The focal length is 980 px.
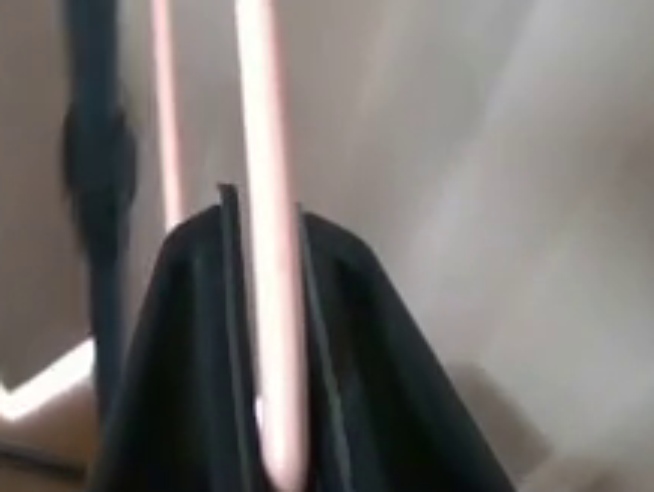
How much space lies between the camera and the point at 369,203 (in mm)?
735

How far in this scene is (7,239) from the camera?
2.950ft

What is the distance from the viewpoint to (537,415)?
0.972 metres

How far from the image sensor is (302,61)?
0.612 meters

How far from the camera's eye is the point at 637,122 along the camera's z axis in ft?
1.979

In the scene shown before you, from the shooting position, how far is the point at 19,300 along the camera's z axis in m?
0.995

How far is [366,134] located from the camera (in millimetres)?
662

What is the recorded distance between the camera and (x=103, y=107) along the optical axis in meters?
0.360
